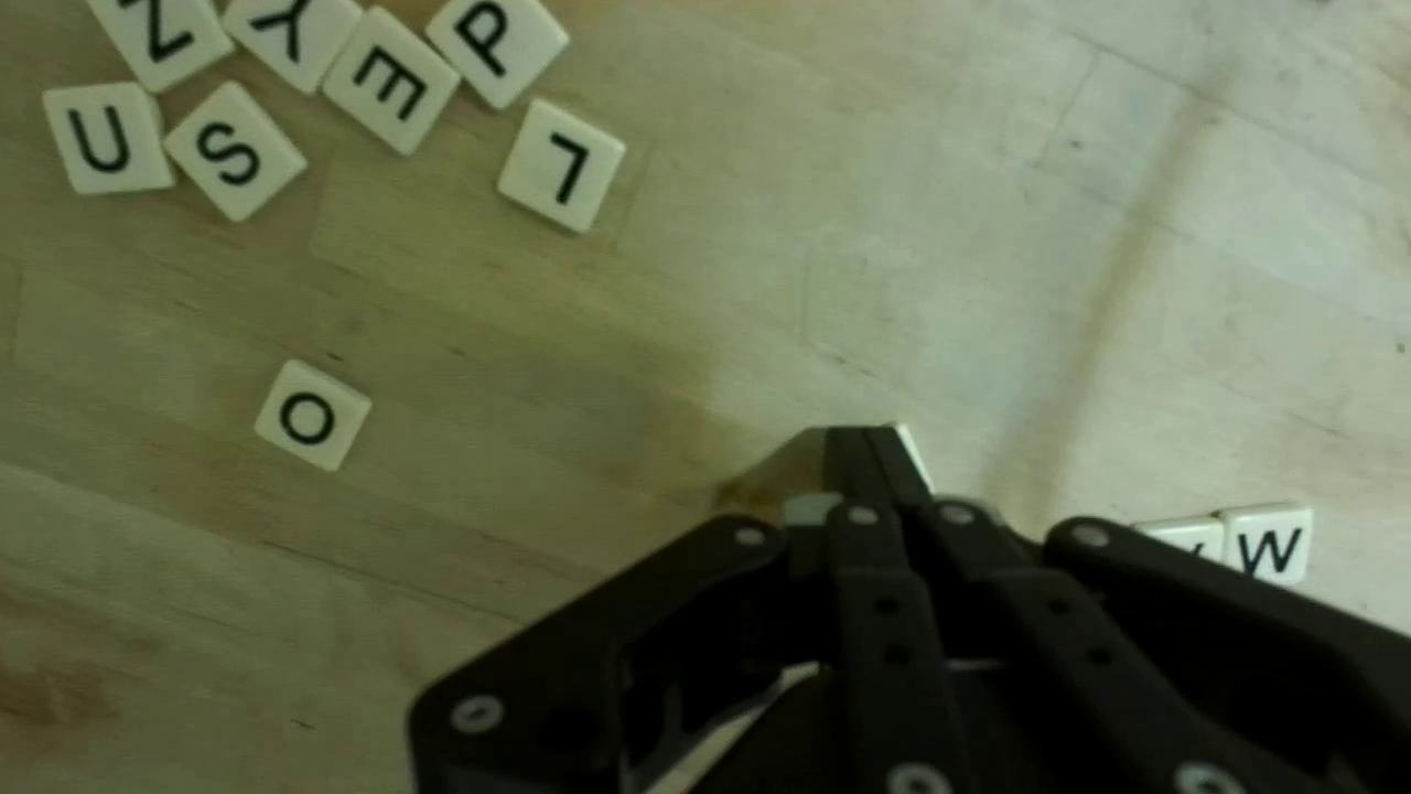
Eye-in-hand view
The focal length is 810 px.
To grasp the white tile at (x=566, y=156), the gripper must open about 19 mm.
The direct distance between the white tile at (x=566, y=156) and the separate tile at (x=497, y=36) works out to 23 mm.
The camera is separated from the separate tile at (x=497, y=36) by 144 mm.
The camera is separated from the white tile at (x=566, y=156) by 151 mm.
